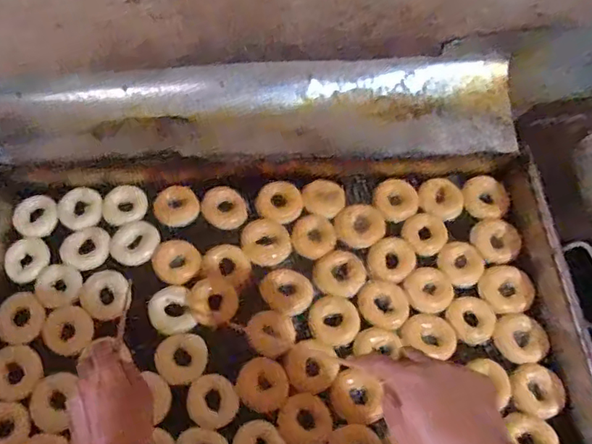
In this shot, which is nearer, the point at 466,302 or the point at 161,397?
the point at 161,397

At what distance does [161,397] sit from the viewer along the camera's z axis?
0.712 m

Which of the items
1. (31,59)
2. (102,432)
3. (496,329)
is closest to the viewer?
(102,432)

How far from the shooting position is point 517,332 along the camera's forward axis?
816 millimetres

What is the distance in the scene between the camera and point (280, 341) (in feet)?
2.543

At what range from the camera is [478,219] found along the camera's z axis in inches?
35.08

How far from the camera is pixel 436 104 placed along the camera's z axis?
34.89 inches

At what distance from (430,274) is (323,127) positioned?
0.281 m

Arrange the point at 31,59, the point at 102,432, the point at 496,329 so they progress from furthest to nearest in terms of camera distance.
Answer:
the point at 496,329, the point at 31,59, the point at 102,432

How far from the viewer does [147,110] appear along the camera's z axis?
81.3 cm

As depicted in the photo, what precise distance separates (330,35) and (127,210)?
414mm

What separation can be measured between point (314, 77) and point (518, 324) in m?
0.476

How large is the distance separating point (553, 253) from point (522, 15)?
0.343m

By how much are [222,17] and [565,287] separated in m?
0.602

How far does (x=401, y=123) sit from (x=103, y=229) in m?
0.493

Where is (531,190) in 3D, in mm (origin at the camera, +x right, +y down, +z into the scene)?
(354, -49, 862)

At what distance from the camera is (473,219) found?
35.08 inches

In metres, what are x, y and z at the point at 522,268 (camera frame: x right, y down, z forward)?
(0.346, 0.072, 0.872)

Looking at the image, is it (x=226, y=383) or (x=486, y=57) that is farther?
(x=486, y=57)

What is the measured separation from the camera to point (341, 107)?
2.751 feet

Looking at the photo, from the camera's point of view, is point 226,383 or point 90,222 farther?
point 90,222

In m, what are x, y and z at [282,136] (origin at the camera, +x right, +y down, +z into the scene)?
(-0.024, -0.137, 0.856)

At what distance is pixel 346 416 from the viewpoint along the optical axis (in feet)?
2.398
